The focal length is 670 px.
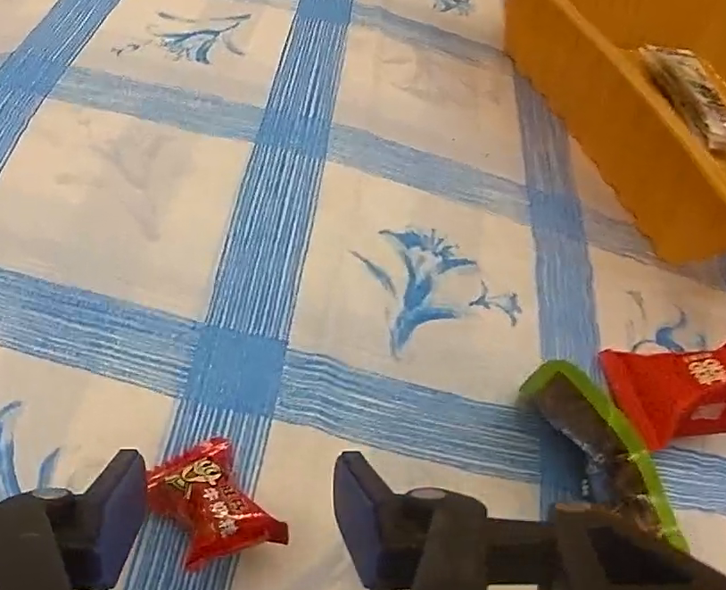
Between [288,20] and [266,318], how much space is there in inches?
7.24

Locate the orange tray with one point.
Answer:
(602, 95)

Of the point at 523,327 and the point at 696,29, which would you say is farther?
the point at 696,29

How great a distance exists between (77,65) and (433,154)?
16.5 centimetres

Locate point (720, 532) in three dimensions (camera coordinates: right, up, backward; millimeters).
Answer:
(144, -90, -223)

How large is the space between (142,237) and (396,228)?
0.097m

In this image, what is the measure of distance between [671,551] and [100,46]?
0.969ft

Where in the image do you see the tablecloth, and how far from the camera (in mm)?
(49, 158), 230 mm

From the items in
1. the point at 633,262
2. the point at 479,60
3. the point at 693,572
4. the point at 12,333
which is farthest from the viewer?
the point at 479,60

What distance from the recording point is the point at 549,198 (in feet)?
0.972

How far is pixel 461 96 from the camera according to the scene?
322 mm

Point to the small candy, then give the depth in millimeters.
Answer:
(216, 503), 160 millimeters

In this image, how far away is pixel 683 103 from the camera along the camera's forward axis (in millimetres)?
373

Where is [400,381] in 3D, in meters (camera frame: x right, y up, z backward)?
(0.013, -0.028, -0.220)

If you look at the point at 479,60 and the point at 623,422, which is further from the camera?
the point at 479,60

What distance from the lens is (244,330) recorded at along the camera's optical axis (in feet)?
0.699

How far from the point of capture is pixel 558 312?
0.258 metres

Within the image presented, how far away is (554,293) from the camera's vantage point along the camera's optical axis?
263 mm

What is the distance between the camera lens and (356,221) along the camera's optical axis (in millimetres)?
254

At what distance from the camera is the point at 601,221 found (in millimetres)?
299
